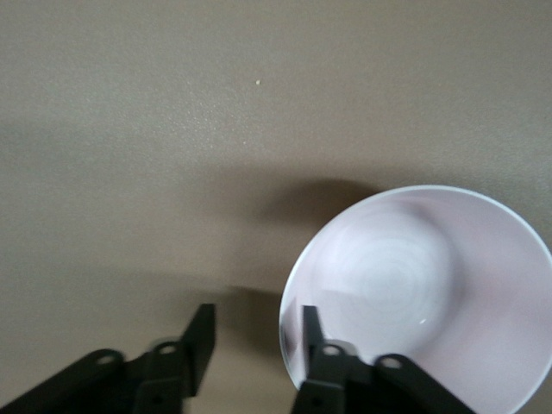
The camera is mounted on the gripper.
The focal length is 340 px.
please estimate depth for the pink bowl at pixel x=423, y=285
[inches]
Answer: 7.1
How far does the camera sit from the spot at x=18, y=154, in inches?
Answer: 7.0
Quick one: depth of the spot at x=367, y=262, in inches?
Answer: 7.0
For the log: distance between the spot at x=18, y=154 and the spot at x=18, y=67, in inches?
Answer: 1.8
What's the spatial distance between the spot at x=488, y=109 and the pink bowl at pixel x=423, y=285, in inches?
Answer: 3.9
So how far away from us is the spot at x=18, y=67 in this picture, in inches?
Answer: 6.8
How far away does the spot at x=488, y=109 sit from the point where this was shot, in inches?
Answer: 6.8
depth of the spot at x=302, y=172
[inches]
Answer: 7.0
